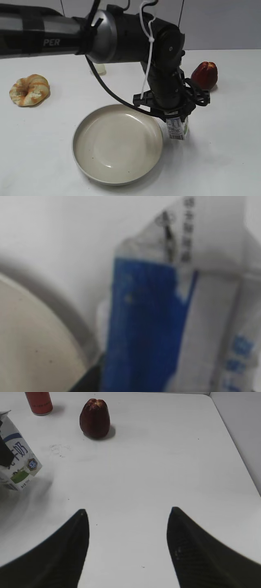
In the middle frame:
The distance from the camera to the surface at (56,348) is 19.5 cm.
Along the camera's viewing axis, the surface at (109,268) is 20.7 cm out.
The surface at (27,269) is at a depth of 19.9 cm.
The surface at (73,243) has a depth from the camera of 20.1 cm.
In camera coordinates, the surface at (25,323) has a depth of 19.3 cm.
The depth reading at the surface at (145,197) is 20.4 cm.
